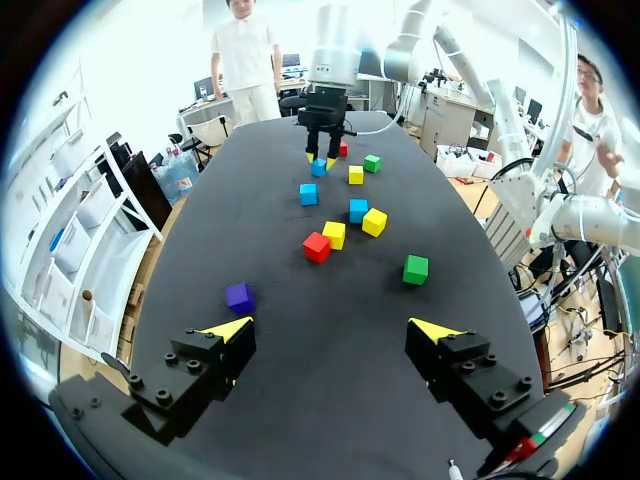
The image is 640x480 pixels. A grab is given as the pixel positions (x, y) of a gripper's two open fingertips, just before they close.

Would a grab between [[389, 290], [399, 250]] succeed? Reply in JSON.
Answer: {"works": false, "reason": "slips"}

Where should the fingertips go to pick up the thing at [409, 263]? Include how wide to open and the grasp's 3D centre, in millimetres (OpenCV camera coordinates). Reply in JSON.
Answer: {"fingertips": [[396, 270], [429, 276]], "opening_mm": 53, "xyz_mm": [123, 43, 292]}

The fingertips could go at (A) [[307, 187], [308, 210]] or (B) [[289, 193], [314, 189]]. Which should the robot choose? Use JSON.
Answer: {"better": "A", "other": "slips"}

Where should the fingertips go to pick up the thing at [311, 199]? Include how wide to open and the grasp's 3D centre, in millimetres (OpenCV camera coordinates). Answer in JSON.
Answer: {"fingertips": [[296, 199], [322, 197]], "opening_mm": 51, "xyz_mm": [-40, -92, 408]}

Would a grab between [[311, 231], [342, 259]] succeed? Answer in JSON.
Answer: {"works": true}

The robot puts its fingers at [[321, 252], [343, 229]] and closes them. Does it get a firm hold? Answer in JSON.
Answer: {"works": false, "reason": "finger_hits_object"}

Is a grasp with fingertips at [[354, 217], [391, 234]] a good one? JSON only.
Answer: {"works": false, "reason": "finger_hits_object"}

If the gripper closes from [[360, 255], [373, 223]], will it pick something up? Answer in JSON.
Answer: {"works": false, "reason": "finger_hits_object"}

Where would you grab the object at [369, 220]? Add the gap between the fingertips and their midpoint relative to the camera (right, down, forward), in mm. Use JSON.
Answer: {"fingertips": [[353, 232], [372, 206]], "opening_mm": 76, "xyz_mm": [60, -46, 366]}

